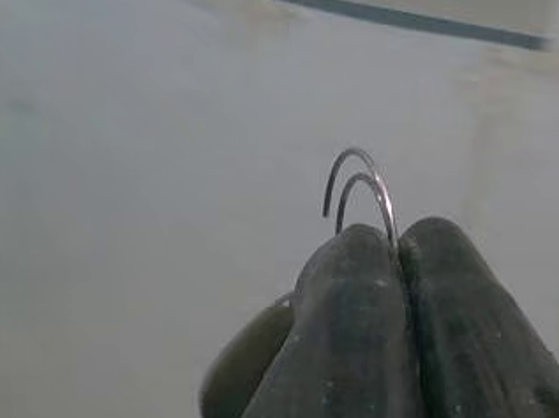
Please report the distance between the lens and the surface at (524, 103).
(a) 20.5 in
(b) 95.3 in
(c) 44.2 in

a

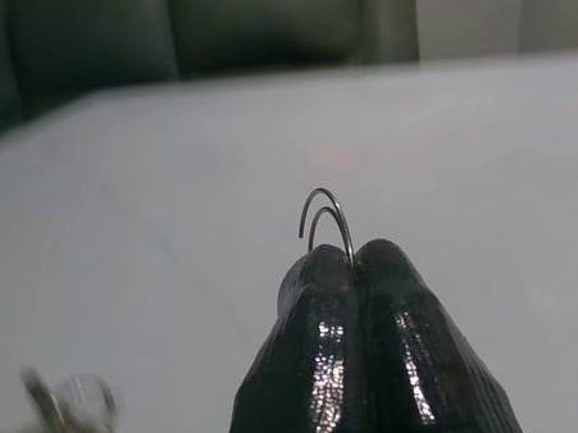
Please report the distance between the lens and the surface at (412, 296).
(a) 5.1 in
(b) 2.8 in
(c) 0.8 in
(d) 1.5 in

b

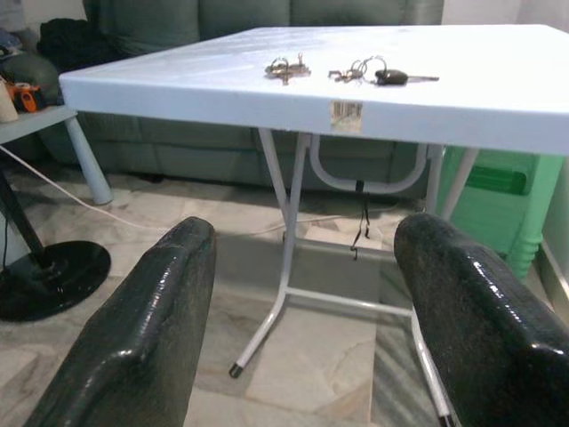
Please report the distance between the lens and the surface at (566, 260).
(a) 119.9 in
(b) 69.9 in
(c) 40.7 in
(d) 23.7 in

c

